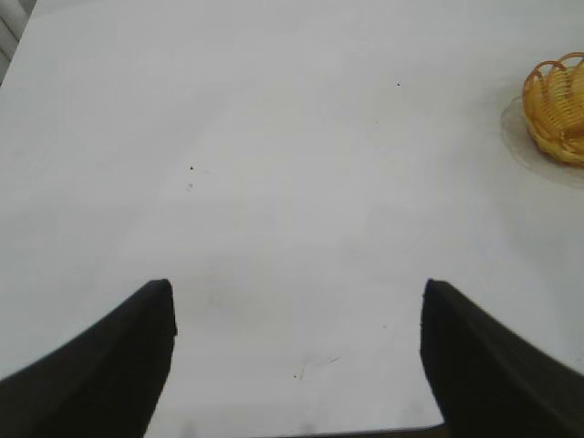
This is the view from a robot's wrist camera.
the spot at <147, 102> z distance from camera: 0.463 metres.
measured depth of the spot at <300, 213>: 0.397 metres.
the spot at <254, 60> behind the spot at <347, 411> (depth): 0.180 metres.
depth to the spot at <234, 57>: 0.498 metres.
